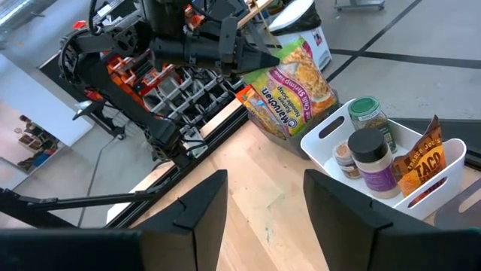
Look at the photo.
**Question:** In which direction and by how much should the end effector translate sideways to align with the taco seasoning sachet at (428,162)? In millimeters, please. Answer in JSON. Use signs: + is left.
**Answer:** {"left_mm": -207}

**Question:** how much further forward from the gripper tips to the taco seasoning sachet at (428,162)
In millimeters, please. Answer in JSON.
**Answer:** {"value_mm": 158}

